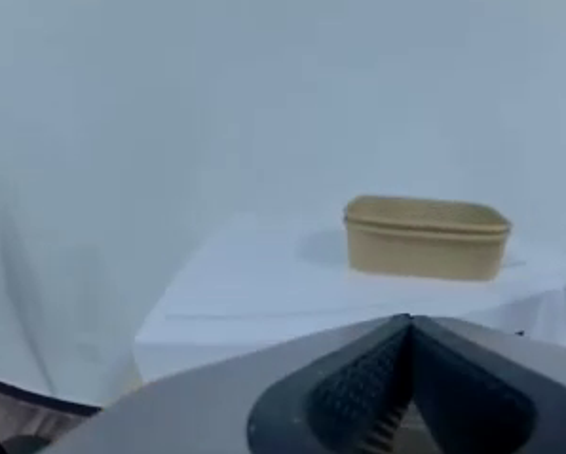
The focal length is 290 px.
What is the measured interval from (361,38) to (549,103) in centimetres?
87.5

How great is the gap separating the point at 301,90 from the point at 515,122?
842mm

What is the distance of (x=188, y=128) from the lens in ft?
2.907

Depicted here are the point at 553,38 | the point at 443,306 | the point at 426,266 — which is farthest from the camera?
the point at 553,38

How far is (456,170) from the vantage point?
0.873 meters

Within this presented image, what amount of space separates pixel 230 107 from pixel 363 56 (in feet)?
1.460

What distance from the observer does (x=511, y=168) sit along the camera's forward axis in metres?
0.858

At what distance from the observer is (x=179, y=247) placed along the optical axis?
3.245 feet

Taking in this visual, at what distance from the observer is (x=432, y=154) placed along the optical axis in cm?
86.5

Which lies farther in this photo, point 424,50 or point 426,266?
point 424,50

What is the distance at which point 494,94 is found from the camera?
2.567 ft

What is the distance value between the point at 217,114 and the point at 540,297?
2.951 feet

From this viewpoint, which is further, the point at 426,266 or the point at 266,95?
the point at 266,95

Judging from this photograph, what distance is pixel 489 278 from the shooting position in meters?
0.224

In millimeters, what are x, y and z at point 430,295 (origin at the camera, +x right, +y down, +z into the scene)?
(117, 62, 220)

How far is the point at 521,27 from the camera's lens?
690mm

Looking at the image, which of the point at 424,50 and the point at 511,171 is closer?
the point at 424,50

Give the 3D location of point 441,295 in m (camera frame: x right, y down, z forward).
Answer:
(0.127, 0.063, 0.217)

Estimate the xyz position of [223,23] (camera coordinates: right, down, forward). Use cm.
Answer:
(-22.8, -59.5, 79.5)

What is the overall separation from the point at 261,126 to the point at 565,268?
0.838 meters

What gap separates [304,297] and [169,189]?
802mm

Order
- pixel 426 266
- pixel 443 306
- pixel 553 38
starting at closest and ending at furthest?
pixel 443 306 → pixel 426 266 → pixel 553 38

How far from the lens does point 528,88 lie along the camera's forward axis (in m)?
0.759
